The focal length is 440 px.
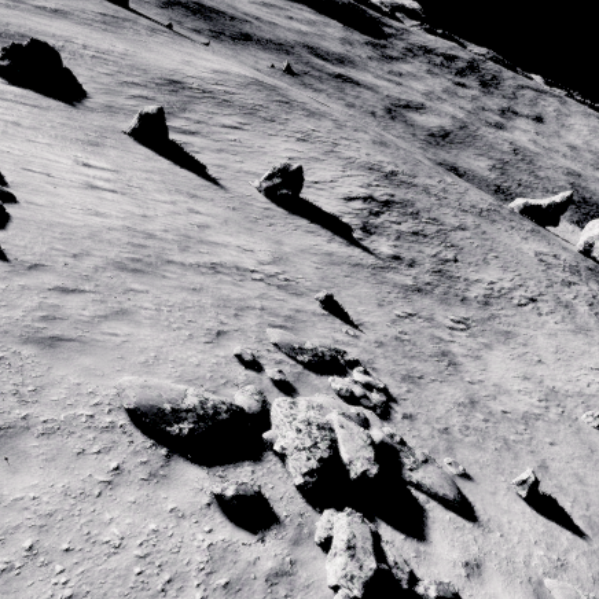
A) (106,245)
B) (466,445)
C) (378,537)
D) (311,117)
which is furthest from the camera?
(311,117)

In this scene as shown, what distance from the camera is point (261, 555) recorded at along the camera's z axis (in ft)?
17.5

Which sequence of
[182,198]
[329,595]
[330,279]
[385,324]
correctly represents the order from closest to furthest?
[329,595] < [385,324] < [330,279] < [182,198]

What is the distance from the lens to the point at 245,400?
8.06 metres

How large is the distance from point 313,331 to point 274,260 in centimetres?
560

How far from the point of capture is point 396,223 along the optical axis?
103 ft

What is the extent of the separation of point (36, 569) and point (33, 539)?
339 mm

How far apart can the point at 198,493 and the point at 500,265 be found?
31161mm

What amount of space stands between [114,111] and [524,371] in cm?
3027

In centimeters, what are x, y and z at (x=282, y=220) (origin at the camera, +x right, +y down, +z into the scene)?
(-86, -417, 2385)

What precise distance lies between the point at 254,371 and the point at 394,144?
204 feet

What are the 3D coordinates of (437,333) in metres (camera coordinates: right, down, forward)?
(5.84, 1.44, 18.18)

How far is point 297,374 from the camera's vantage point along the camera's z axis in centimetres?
1021

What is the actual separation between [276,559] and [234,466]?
1614 mm

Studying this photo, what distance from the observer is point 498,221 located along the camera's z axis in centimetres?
4418

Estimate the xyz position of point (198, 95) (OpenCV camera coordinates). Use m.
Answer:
(-9.17, -18.66, 42.15)

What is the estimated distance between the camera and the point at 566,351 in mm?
22726

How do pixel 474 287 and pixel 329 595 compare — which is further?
pixel 474 287

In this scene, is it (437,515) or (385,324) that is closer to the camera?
(437,515)

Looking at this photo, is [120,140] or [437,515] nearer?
[437,515]

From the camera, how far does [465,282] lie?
26.6 meters

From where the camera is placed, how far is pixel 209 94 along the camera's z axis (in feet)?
143

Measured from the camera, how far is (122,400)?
6751 millimetres
